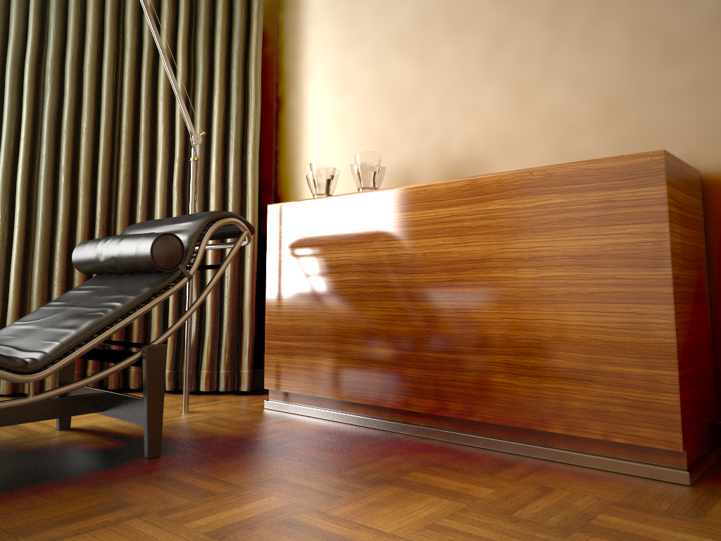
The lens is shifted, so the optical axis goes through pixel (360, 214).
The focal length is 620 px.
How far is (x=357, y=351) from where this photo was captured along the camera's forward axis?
239cm

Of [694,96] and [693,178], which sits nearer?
[693,178]

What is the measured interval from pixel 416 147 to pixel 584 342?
1291 millimetres

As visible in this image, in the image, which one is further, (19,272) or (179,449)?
(19,272)

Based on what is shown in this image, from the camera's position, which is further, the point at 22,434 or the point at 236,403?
the point at 236,403

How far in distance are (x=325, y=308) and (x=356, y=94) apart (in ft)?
3.81

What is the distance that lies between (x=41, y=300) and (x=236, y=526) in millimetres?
2165

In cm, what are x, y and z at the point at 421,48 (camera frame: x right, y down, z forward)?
(28, -77, 288)

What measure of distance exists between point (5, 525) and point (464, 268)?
1.44 metres

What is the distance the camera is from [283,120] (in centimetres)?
347

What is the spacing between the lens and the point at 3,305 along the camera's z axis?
10.1 feet

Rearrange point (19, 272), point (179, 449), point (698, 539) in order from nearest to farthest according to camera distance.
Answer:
point (698, 539) → point (179, 449) → point (19, 272)

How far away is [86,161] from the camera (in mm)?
3191

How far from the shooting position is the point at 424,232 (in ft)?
7.34

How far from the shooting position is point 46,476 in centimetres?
171

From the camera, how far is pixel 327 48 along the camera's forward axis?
3289mm

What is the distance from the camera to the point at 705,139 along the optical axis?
207cm

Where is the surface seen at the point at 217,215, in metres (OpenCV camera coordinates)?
(-0.51, 0.00, 2.20)

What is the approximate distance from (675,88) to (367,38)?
4.92ft

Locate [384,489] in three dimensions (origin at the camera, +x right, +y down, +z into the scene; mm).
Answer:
(60, 706, 1595)

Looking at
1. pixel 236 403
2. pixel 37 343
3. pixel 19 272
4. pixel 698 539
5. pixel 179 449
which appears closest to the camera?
pixel 698 539

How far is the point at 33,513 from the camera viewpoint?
1428 millimetres

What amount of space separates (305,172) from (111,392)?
5.15 ft
